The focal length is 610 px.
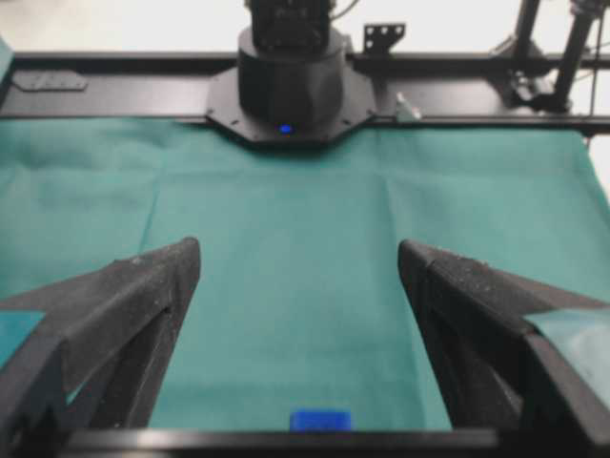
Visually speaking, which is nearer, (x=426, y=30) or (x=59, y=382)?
(x=59, y=382)

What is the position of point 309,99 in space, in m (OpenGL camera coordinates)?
(0.016, 0.138, -0.670)

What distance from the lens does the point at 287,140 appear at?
66.2 cm

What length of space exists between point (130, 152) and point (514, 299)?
61.4 centimetres

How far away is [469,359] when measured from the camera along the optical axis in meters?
0.134

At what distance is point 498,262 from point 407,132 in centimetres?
21.6

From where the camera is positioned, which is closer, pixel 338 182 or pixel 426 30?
pixel 338 182

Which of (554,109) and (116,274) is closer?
(116,274)

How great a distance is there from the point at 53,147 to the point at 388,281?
400mm

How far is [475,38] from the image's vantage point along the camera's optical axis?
104.5 cm

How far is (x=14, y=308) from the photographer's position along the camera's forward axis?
100 mm

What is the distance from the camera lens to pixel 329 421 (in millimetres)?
390

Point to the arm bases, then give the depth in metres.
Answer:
(287, 80), 0.653 metres

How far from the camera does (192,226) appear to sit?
58.6 cm

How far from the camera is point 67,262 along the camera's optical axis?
550 mm

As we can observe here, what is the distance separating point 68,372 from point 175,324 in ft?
0.189

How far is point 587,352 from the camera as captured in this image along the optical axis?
0.090m

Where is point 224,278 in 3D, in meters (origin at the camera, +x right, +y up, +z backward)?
(-0.062, -0.047, -0.539)
